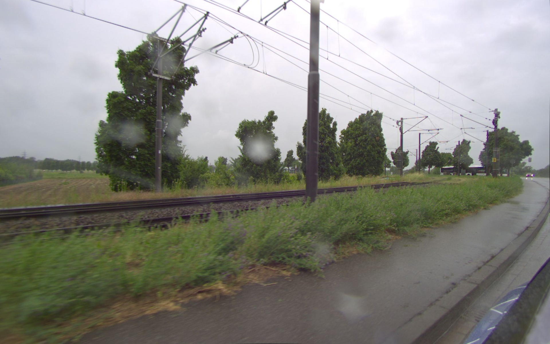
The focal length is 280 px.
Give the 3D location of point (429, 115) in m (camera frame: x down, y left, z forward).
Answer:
(-5.79, -18.03, 32.38)

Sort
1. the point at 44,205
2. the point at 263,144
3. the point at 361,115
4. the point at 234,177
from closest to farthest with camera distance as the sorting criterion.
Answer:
the point at 44,205 < the point at 263,144 < the point at 361,115 < the point at 234,177

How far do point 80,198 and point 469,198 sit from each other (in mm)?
13820

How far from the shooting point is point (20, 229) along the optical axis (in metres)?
6.07

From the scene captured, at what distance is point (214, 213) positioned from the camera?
8438mm

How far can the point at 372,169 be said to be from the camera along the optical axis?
122ft

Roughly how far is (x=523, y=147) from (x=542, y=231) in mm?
45139

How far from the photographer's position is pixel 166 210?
8480mm

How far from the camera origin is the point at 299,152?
29.0 metres

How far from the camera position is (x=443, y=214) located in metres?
7.79

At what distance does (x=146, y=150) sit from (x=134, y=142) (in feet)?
2.39

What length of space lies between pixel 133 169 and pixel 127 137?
169cm

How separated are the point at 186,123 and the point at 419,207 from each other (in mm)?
16088

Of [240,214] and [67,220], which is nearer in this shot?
[67,220]

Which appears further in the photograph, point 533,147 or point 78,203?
point 533,147

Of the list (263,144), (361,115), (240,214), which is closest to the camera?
(240,214)

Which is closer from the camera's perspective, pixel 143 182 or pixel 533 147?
pixel 143 182

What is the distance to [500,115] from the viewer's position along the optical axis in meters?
27.7

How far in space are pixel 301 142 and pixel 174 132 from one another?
15.1 metres

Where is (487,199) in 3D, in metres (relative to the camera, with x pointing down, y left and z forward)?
(1.14, -8.33, 10.95)

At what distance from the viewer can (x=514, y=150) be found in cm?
4156

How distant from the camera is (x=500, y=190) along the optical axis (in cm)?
1349

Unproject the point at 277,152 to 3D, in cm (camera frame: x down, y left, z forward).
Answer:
(-124, -53, 2328)
